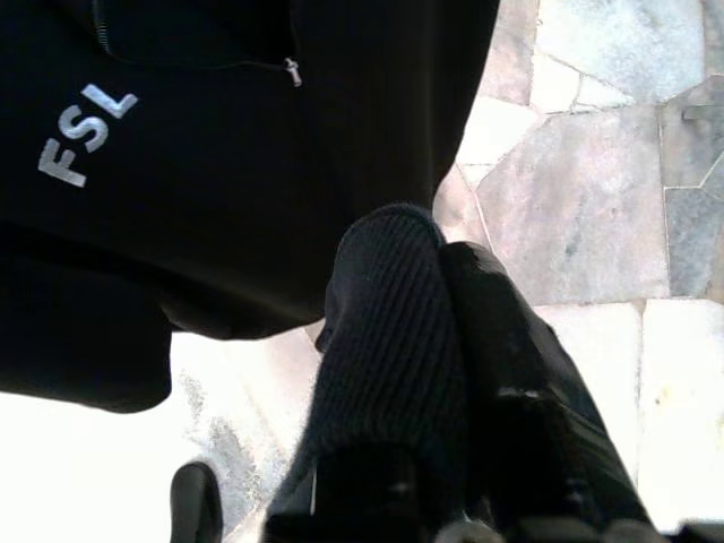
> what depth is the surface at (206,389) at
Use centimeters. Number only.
70.9
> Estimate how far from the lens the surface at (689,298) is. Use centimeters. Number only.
69.8
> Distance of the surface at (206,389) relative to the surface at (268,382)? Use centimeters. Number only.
9.9
